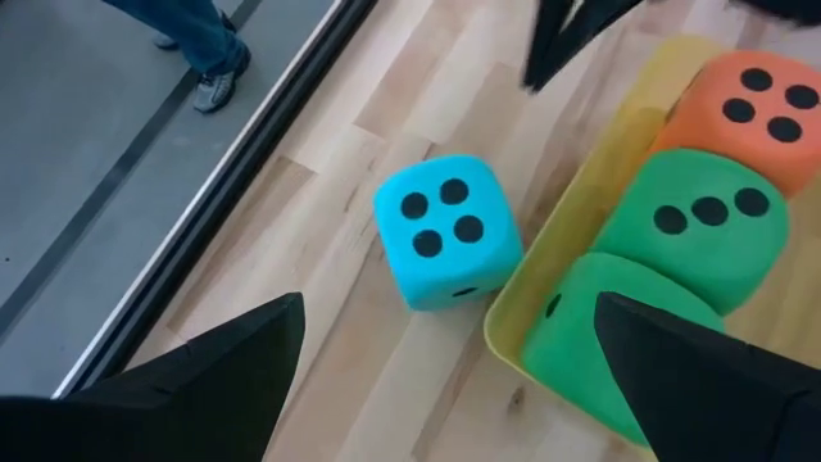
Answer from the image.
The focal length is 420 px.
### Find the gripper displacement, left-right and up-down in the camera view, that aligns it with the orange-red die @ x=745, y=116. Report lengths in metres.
0.180 to the right; 0.039 up

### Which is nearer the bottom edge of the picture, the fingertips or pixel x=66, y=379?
pixel x=66, y=379

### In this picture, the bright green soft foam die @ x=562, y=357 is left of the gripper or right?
right

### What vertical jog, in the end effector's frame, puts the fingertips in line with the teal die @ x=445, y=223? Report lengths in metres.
0.023 down

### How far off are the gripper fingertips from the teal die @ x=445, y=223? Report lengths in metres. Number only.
0.141

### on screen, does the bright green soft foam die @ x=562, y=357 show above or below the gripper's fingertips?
below

